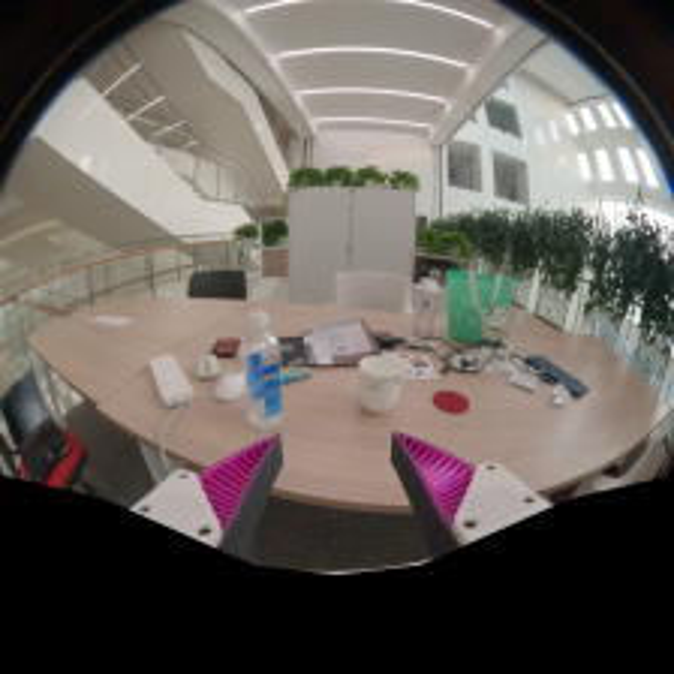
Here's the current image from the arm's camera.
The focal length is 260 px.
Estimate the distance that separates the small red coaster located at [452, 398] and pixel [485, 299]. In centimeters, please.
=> 45.0 cm.
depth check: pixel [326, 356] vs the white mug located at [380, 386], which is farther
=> Pixel [326, 356].
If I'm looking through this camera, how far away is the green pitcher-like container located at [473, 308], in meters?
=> 0.843 m.
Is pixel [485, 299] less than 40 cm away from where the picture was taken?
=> No.
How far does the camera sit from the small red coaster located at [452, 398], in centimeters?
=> 55.4 cm.
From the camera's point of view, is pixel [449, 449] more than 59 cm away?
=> No.
